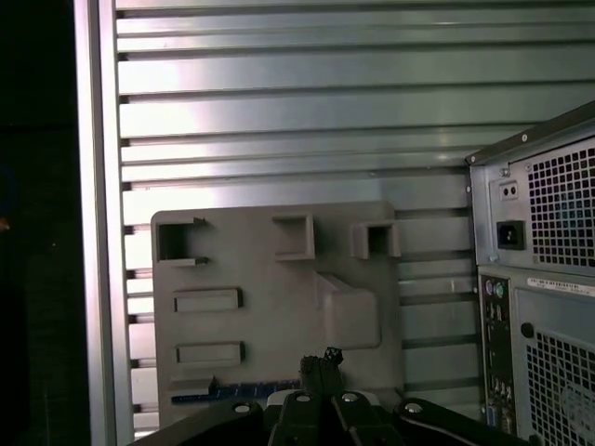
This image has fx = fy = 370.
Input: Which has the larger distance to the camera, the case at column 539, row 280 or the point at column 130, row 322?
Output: The point at column 130, row 322.
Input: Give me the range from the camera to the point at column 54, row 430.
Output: ~107.2 centimetres.
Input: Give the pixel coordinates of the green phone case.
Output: Not found.
